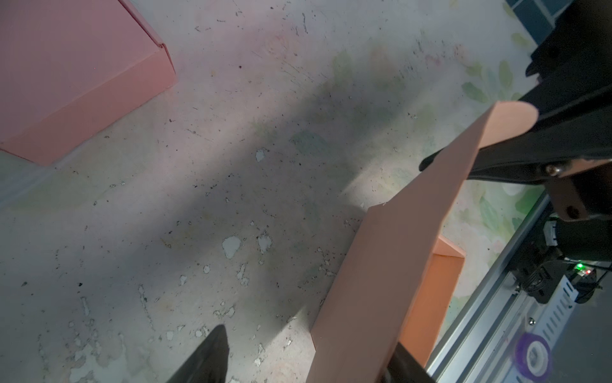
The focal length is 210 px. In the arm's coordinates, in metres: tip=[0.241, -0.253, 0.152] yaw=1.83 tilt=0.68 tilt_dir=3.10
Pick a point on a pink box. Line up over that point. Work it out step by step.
Pink box: at (86, 64)
Going straight down, the gripper lands at: (264, 285)
Gap right in the image ≈ -0.160 m
Gap up in the image ≈ 0.183 m
Image right, in the arm's axes = (cos(yaw), sin(yaw)) = (cos(1.83), sin(1.83)) = (-0.256, 0.967)
Image up, in the arm's axes = (-sin(yaw), cos(yaw)) = (-0.967, -0.256)
Move = gap right × image right + gap up × image up = -0.160 × (-0.256, 0.967) + 0.183 × (-0.967, -0.256) = (-0.136, -0.202) m
Goal = tip + move = (0.241, -0.253) + (-0.136, -0.202) = (0.105, -0.455) m
Length of the move = √((-0.136)² + (-0.202)²) = 0.244 m
Lined up before the move (within 0.02 m)? 0.244 ≥ 0.02, so no
